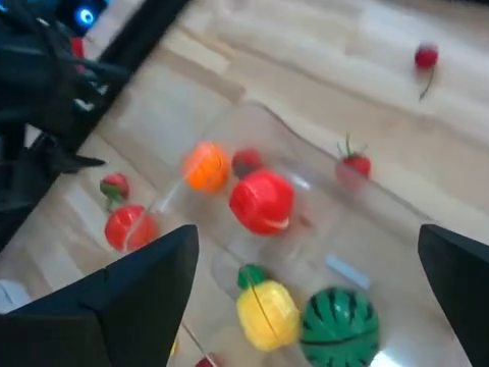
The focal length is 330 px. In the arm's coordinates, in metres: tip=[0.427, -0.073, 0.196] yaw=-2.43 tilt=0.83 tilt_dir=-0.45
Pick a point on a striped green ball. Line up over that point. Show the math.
Striped green ball: at (339, 321)
Spot straight below the gripper: (394, 287)
Error right in the image ≈ -0.035 m
Error up in the image ≈ -0.027 m
Image right, in the arm's axes = (cos(yaw), sin(yaw)) = (cos(-2.43), sin(-2.43)) = (-0.757, -0.653)
Image up, in the arm's axes = (-sin(yaw), cos(yaw)) = (0.653, -0.757)
Move = error right · image right + error up · image up = -0.035 · (-0.757, -0.653) + (-0.027) · (0.653, -0.757) = (0.009, 0.043) m
Target = tip + move = (0.427, -0.073) + (0.009, 0.043) = (0.436, -0.030) m
Length of the move = √(0.009² + 0.043²) = 0.044 m
Lined up already (within 0.02 m)? 0.044 ≥ 0.02, so no
